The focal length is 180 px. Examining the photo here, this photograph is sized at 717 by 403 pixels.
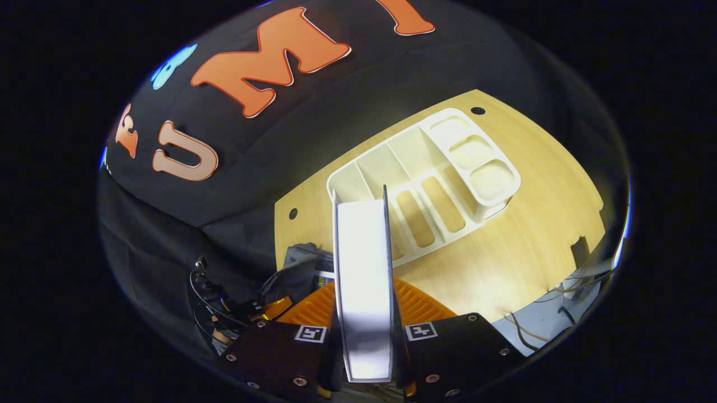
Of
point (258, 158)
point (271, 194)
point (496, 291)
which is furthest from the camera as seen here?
point (271, 194)

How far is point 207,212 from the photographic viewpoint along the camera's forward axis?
0.679 m

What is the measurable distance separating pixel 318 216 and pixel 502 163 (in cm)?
57.6

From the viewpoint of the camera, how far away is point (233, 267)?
2.564ft

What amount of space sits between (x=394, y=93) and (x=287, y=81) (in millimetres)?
332

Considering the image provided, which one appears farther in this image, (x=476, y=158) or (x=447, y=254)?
(x=447, y=254)

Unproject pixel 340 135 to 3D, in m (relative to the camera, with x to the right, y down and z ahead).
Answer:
(-0.073, -0.286, 0.589)

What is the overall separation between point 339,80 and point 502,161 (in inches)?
17.87

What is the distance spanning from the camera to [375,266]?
10.9 cm

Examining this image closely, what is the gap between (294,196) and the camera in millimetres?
759

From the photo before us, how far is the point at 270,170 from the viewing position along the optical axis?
62.9 cm

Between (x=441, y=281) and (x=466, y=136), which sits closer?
(x=466, y=136)

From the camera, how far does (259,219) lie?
0.920 m

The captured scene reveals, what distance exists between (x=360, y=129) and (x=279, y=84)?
13.35 inches

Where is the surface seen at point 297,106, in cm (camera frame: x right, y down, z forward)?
(-18.2, -32.9, 41.9)

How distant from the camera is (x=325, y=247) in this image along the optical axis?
0.557 metres

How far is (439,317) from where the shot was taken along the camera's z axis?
0.076 meters

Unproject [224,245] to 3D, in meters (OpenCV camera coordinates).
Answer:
(-0.807, 0.259, 0.816)

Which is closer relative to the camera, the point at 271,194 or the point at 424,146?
the point at 424,146

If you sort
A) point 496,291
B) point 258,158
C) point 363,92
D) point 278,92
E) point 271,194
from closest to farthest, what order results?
point 496,291 → point 278,92 → point 363,92 → point 258,158 → point 271,194

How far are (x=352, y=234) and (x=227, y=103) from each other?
53.2cm

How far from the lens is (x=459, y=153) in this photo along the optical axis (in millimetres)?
282

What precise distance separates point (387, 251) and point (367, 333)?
68 millimetres
